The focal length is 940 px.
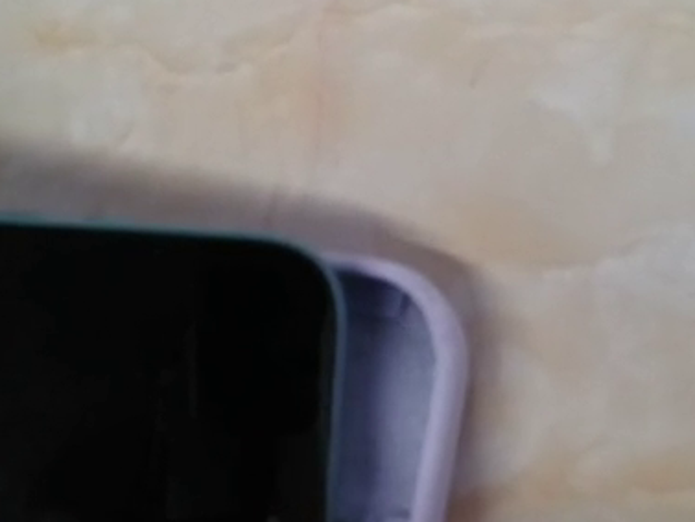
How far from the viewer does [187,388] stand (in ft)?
0.444

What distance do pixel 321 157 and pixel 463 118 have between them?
0.025 metres

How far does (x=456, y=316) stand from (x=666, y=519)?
0.043 meters

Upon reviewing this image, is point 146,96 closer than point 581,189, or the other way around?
point 581,189

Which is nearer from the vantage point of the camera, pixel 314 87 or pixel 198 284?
pixel 198 284

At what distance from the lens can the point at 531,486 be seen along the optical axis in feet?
0.438

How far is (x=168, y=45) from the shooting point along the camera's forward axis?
0.179 meters

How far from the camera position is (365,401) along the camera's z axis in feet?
0.465

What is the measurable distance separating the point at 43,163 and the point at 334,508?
0.299 ft

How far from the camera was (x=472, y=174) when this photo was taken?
0.151 meters

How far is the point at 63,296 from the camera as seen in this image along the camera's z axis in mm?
140

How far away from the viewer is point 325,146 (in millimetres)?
161

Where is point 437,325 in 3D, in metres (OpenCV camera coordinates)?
(0.013, 0.010, 0.140)

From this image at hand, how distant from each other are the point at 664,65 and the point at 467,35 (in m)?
0.034

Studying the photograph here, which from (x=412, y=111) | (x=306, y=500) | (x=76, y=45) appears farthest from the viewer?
(x=76, y=45)

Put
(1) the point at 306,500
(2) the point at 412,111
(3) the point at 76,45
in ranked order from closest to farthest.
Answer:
(1) the point at 306,500, (2) the point at 412,111, (3) the point at 76,45

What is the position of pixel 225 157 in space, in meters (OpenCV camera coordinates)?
(-0.022, -0.018, 0.167)

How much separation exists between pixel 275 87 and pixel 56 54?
52 millimetres

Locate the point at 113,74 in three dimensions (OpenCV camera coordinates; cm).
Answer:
(-4.6, -3.6, 18.1)

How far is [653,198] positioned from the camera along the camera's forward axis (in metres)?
0.141

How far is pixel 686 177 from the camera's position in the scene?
0.140 meters

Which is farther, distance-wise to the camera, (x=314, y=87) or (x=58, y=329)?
(x=314, y=87)

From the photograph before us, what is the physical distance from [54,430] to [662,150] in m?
0.103
